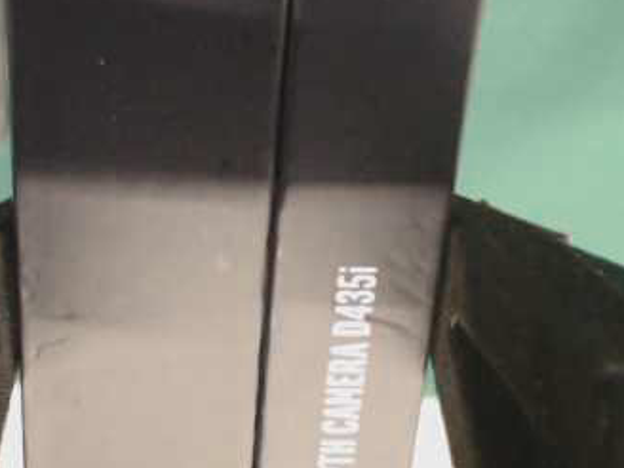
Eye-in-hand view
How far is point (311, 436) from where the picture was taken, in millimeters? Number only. 156
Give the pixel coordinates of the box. (248, 96)
